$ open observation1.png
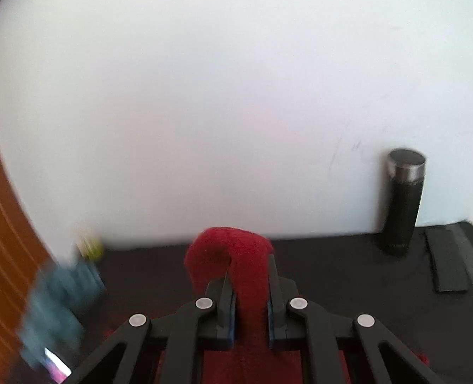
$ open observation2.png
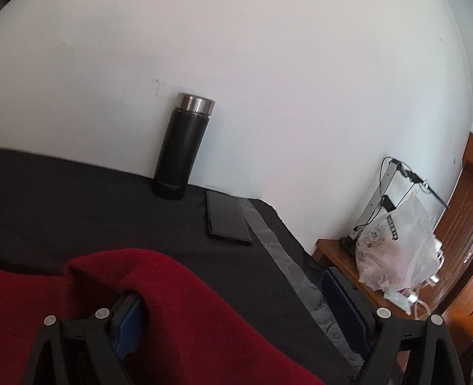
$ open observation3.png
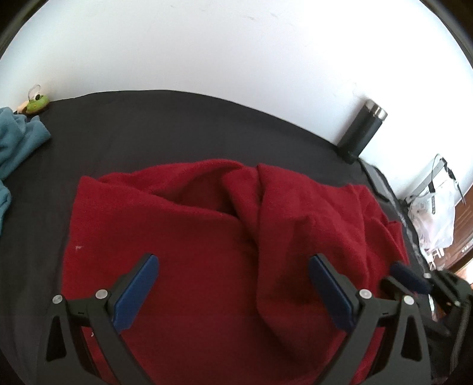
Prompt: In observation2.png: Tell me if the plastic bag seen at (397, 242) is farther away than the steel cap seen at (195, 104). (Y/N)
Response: Y

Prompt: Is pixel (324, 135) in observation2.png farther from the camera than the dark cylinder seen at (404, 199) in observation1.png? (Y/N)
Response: Y

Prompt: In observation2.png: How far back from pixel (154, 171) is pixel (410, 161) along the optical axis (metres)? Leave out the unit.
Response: 0.306

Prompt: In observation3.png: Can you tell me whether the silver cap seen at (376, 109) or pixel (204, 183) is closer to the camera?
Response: pixel (204, 183)

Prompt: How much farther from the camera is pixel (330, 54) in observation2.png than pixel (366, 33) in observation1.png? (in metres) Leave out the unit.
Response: 0.191

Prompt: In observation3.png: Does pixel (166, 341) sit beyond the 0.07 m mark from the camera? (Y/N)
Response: Y

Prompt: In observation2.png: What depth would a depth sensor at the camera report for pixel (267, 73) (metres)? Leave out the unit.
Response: 0.395

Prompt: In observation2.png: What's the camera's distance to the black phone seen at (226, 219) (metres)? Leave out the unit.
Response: 0.382

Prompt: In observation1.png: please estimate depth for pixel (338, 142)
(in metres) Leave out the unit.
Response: 0.322

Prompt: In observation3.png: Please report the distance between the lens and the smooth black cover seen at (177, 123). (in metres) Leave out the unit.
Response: 0.273

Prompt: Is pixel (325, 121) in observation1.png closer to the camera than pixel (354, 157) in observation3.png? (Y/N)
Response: Y

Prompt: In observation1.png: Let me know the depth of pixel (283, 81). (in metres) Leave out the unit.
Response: 0.294

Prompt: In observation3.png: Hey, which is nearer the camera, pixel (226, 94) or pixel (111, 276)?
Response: pixel (111, 276)

